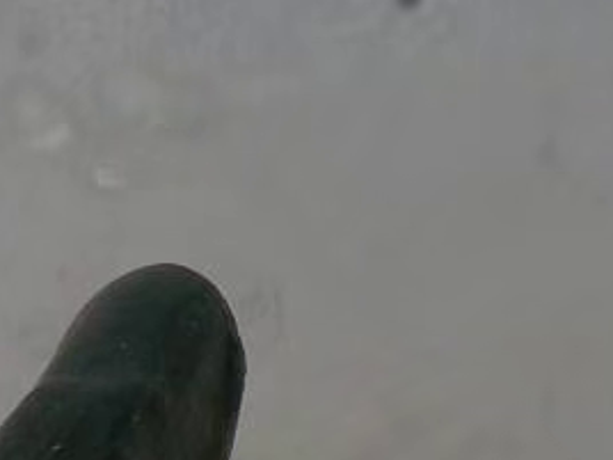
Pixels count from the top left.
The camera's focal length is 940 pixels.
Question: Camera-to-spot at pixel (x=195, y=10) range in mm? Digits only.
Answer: 370

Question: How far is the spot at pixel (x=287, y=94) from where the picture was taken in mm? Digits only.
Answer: 380

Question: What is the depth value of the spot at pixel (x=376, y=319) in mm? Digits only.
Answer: 418

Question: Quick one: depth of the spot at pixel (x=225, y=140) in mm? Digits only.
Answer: 390

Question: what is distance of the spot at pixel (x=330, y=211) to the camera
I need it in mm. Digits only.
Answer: 399

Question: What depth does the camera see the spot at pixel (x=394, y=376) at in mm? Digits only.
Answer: 430

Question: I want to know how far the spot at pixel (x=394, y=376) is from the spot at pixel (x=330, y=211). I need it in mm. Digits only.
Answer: 87

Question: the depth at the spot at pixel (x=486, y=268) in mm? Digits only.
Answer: 403

